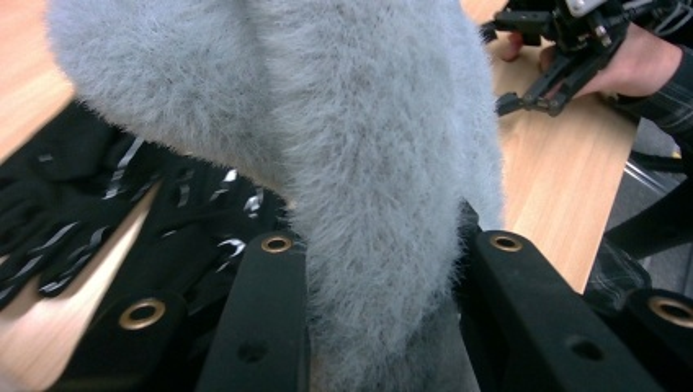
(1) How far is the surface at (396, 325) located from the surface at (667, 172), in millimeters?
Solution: roughly 1752 mm
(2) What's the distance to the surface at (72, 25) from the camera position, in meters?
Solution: roughly 0.097 m
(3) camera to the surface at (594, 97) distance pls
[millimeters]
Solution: roughly 407 mm
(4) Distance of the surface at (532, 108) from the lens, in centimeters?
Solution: roughly 32.9 cm
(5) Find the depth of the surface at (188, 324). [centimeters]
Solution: roughly 6.2 cm
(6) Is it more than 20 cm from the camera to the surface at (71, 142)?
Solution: yes
